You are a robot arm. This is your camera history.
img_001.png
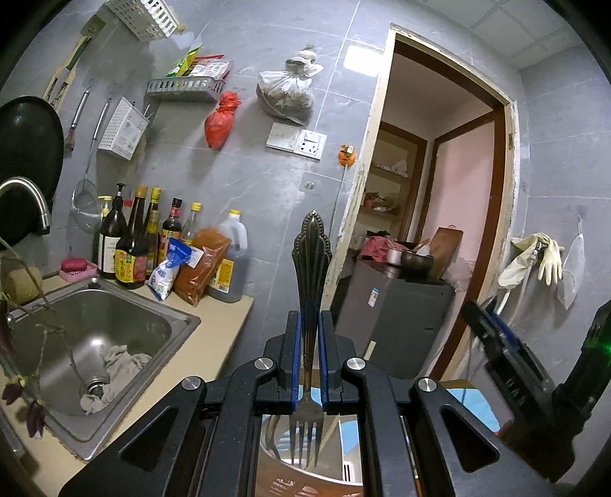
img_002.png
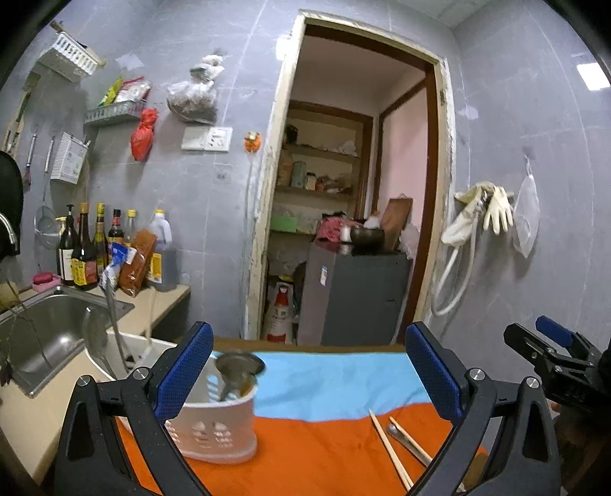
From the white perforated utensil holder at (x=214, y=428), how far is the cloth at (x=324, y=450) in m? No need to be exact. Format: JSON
{"result_m": 0.15}
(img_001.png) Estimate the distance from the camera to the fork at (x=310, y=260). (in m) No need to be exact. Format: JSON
{"result_m": 0.11}
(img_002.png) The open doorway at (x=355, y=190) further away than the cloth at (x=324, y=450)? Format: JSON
{"result": true}
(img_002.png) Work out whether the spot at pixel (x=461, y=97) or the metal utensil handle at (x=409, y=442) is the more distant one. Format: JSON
{"result": "spot at pixel (x=461, y=97)"}
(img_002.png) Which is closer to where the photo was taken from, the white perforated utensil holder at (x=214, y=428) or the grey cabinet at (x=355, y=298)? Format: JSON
{"result": "white perforated utensil holder"}
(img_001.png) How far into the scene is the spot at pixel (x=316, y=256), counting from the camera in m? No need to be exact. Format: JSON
{"result_m": 0.11}
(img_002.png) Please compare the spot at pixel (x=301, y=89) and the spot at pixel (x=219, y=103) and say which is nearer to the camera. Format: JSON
{"result": "spot at pixel (x=219, y=103)"}
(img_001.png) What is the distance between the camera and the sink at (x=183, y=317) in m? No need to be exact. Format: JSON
{"result_m": 0.47}
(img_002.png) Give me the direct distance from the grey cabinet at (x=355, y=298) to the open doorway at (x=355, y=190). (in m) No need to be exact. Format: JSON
{"result_m": 1.19}
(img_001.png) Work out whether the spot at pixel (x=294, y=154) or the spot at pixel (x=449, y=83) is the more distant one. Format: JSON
{"result": "spot at pixel (x=449, y=83)"}
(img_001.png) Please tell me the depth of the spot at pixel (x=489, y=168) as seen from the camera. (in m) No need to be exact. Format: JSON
{"result_m": 1.03}
